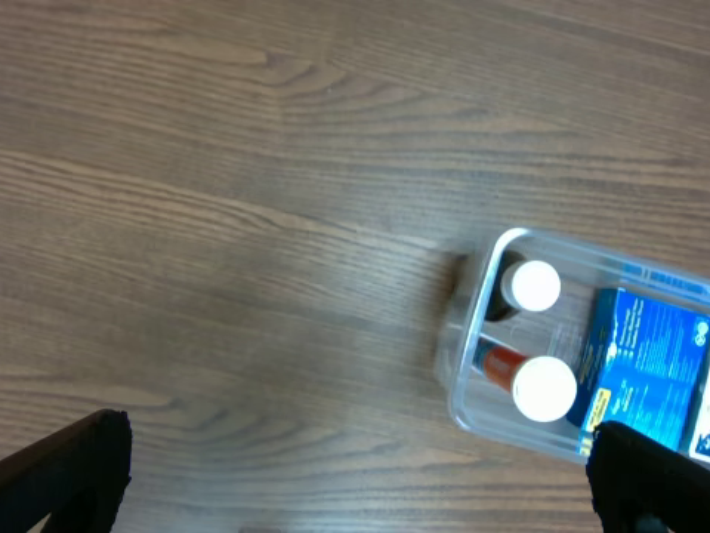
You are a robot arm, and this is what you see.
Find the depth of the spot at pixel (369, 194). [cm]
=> 39.0 cm
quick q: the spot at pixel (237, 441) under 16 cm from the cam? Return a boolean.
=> false
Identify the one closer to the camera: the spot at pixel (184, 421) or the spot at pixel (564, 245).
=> the spot at pixel (564, 245)
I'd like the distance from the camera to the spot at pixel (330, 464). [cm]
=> 38.2 cm
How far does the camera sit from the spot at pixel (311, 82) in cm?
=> 38.9 cm
